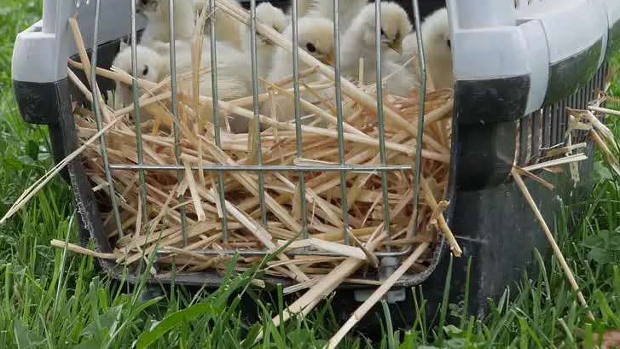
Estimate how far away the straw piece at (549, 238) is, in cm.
179.2
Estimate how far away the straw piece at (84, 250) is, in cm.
193.2
